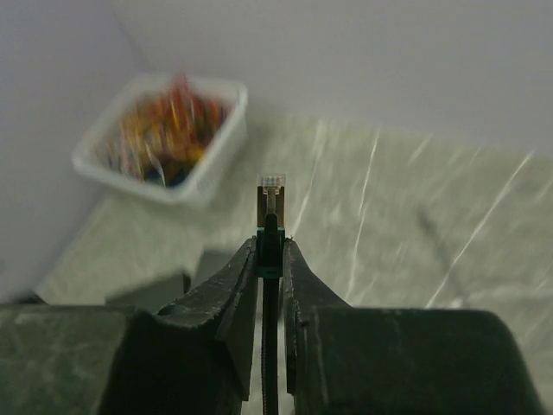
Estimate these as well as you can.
How far does the plug seen at column 271, row 192 lie from the point of view of this shot in cm?
13.8cm.
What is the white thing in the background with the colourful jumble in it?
A white plastic bin
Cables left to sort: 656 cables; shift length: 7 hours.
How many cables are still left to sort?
656 cables
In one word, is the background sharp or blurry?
Blurry
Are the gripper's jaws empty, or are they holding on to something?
The jaws are closed around a dark cable with a connector on its end.
